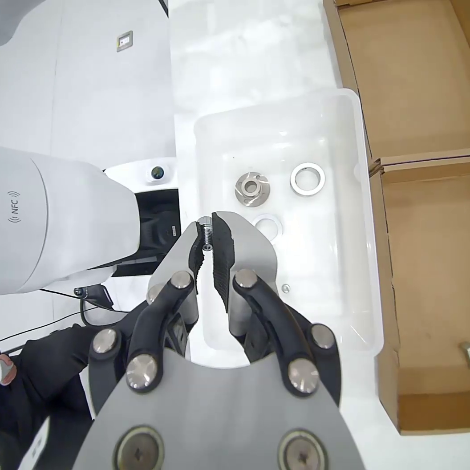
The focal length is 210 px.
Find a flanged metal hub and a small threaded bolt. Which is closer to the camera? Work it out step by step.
Flanged metal hub: pixel (253, 189), depth ~ 33.8 cm
Small threaded bolt: pixel (206, 233), depth ~ 12.6 cm
Comparison: 12.6 < 33.8
Answer: small threaded bolt
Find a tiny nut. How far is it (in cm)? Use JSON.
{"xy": [285, 287], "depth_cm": 32.7}
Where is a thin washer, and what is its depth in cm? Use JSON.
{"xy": [269, 224], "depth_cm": 33.7}
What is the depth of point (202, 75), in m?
0.389
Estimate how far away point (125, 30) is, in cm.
126.1
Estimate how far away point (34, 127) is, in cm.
151.6
